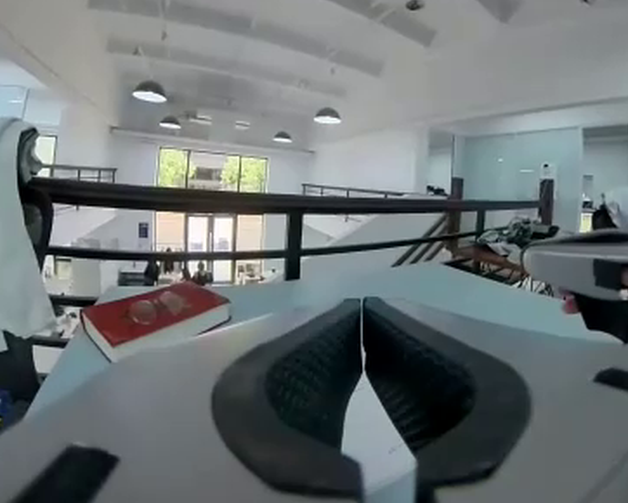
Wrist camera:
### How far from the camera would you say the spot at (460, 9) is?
It's about 2.23 m away.

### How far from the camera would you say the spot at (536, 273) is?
It's about 0.15 m away.

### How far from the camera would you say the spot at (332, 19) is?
It's about 3.10 m away.

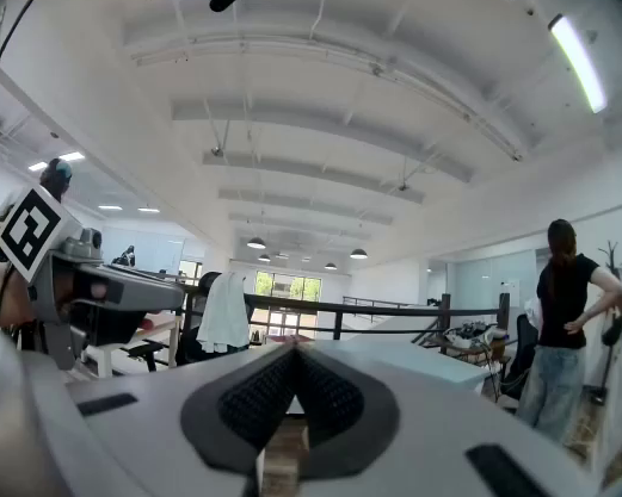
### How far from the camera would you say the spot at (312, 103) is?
It's about 2.30 m away.

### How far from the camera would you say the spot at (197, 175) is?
It's about 3.82 m away.

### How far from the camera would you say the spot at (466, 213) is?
It's about 3.38 m away.

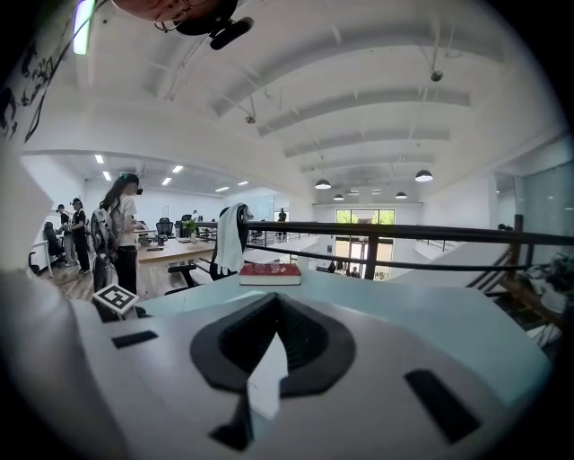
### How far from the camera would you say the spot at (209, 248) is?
It's about 1.26 m away.

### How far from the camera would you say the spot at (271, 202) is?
It's about 5.85 m away.

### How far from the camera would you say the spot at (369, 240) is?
It's about 0.74 m away.

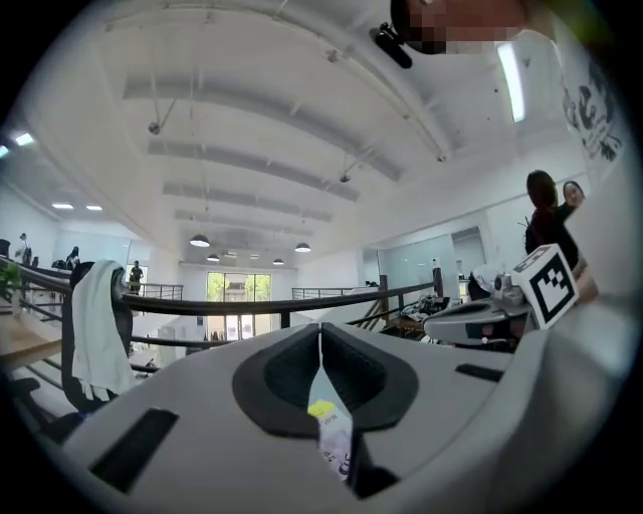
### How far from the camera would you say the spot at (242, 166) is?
It's about 2.87 m away.

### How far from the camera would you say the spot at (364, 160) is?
It's about 2.79 m away.

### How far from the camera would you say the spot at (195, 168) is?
It's about 2.69 m away.

